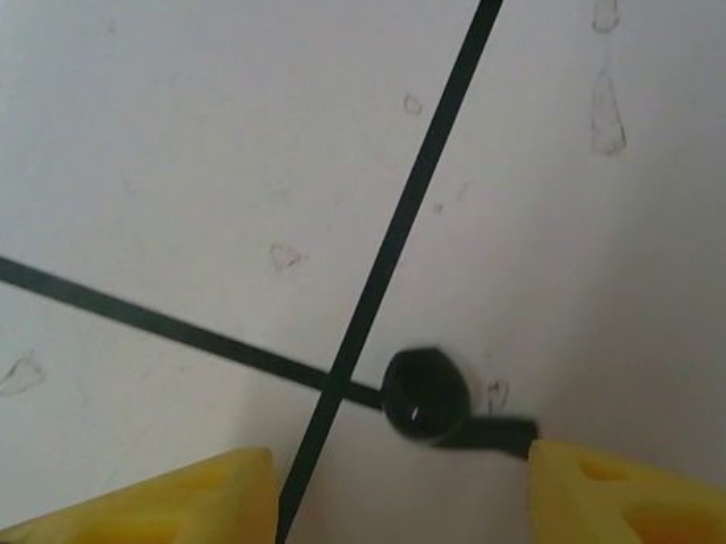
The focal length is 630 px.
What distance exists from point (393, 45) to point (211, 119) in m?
0.034

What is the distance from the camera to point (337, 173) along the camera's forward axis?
0.109m

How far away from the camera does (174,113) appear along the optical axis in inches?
4.09

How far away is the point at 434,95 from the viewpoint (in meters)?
0.110

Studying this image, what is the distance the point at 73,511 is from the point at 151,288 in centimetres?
4.2

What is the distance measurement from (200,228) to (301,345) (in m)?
0.027

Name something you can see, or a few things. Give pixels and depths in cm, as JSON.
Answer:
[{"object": "black earbud", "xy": [429, 402], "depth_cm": 11.4}]

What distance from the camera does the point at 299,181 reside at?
0.356 ft

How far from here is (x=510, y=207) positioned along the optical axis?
11.5 cm

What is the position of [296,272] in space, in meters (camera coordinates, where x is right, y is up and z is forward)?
(-0.012, 0.000, 0.110)

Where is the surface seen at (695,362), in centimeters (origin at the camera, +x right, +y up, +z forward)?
(6.8, -1.9, 12.6)

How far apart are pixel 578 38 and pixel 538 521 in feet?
0.276

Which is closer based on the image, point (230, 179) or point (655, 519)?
point (655, 519)

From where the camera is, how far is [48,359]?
10.6cm

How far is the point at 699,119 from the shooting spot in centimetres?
11.9

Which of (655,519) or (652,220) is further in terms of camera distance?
(652,220)

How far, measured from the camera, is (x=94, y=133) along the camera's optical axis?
102mm

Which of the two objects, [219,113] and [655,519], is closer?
[655,519]
